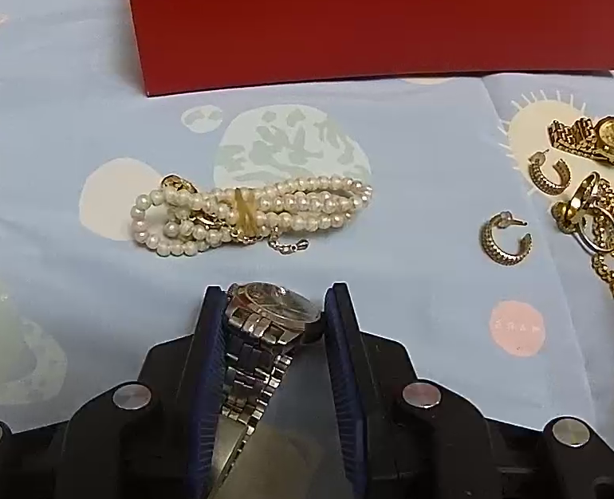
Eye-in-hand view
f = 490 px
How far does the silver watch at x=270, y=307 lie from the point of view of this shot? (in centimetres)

About 12.4 cm.

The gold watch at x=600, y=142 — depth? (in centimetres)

Roughly 17.9 cm from the viewpoint.

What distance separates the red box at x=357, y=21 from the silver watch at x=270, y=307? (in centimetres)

I get 10.3 cm.

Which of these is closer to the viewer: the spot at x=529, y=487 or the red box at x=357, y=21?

The closer one is the spot at x=529, y=487.

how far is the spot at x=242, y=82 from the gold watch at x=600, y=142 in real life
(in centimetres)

Roughly 15.0 cm.

